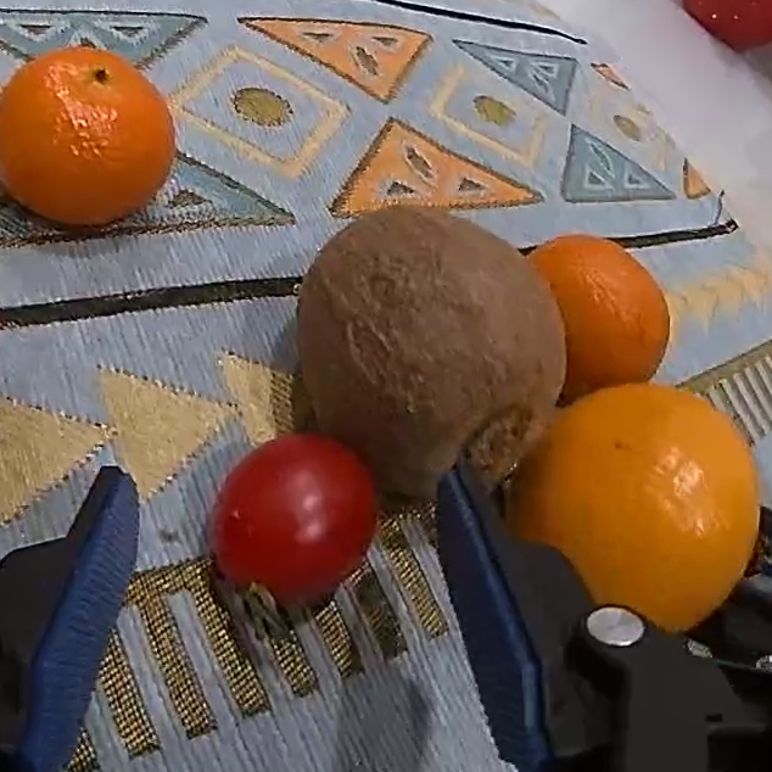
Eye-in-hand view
Could the gripper sweep through the whole right half of the photo and hit the mandarin located at [607, 311]? -> Yes.
Which side edge of the image does the red tomato located at [294, 515] fail to be nearer to than the brown kiwi, left or right? -> Right.
Suppose a detector swapped the horizontal pixel positions of the brown kiwi and the red tomato located at [294, 515], with x growing rightward. Would the x-value it gives the brown kiwi be too small or too large? -> Too small.
